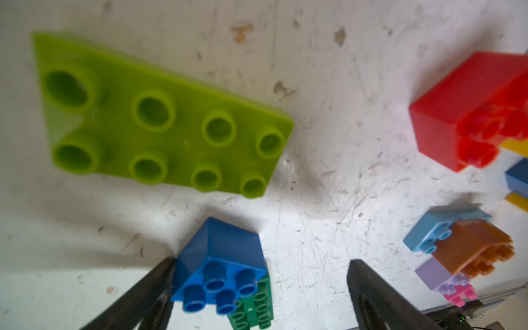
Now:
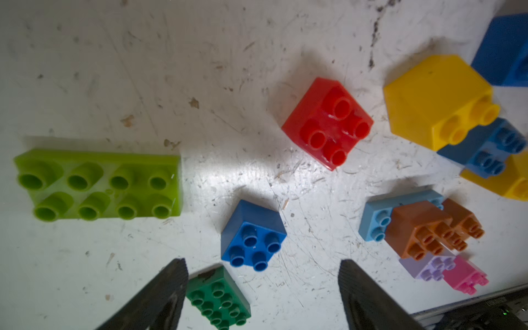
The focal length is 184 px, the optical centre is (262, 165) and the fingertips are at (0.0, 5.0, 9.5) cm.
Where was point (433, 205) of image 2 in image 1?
[489, 225]
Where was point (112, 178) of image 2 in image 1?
[210, 121]
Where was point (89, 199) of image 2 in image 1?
[159, 146]
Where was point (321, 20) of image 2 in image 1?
out of view
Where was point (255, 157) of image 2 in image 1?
[364, 137]
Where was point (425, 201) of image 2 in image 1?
[479, 219]
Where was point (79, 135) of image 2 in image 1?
[157, 32]
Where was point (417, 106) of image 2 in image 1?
out of view
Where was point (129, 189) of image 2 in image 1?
[228, 143]
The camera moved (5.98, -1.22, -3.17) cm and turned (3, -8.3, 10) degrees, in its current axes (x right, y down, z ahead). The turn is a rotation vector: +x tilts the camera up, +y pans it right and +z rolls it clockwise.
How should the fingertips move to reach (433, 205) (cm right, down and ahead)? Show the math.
In image 1: (489, 225)
Lens distortion: small
Without the rotation = (489, 225) rotated by (-3, 8.3, -10) degrees = (587, 198)
Shift in x = 587 − 433 = 154 px
Pixels from centre = 587 − 262 = 325 px
Depth = (focal length × move right − pixels from centre × move ahead) / shift = (184 × 5.98 − 325 × (-3.17)) / 154 = (1100.32 − (-1030.25)) / 154 = 2130.57 / 154 = 13.8 cm
Right of the camera ≈ 12.8 cm
Down from the camera ≈ 2.8 cm
Offset = (right, down, depth) − fingertips = (12.8, 2.8, 13.8) − (0.0, 5.0, 9.5) = (12.8, -2.2, 4.3) cm
Between the fingers? no
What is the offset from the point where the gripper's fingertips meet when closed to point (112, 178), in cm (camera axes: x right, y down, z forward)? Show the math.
In image 1: (210, 121)
Lens distortion: small
Without the rotation = (210, 121) rotated by (-3, 8.3, -10) degrees = (232, 139)
Shift in x = 232 − 112 = 120 px
Pixels from centre = 232 − 262 = -30 px
Depth = (focal length × move right − pixels from centre × move ahead) / shift = (184 × 5.98 − (-30) × (-3.17)) / 120 = (1100.32 − 95.1) / 120 = 1005.22 / 120 = 8.4 cm
Right of the camera = (x − centre x) × depth / focal length = (112 − 262) × 8.4 / 184 = -6.8 cm
Down from the camera = (y − centre y) × depth / focal length = (178 − 165) × 8.4 / 184 = 0.6 cm
Offset = (right, down, depth) − fingertips = (-6.8, 0.6, 8.4) − (0.0, 5.0, 9.5) = (-6.8, -4.4, -1.1) cm
Between the fingers? no
